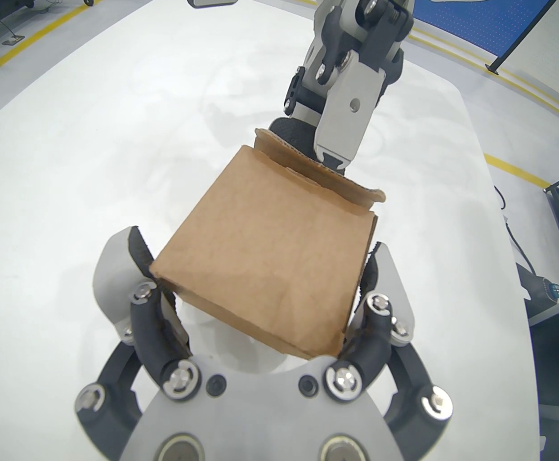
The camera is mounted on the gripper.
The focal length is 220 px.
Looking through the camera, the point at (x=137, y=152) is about 191 millimeters away.
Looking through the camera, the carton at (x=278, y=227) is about 100 millimeters away.
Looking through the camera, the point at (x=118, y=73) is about 229 millimeters away.
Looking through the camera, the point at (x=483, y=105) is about 1767 millimeters away.
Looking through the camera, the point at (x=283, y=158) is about 114 millimeters away.
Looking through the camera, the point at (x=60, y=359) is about 113 millimeters away.
